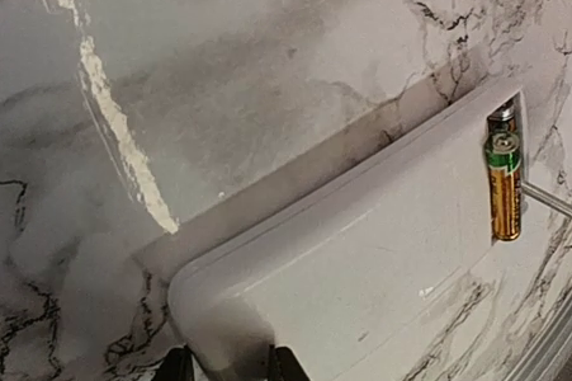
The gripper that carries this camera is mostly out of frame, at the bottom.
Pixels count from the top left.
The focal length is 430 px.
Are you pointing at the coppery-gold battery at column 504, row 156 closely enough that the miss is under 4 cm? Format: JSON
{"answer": false}
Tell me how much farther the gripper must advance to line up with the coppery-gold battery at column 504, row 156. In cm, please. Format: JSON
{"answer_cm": 3.5}
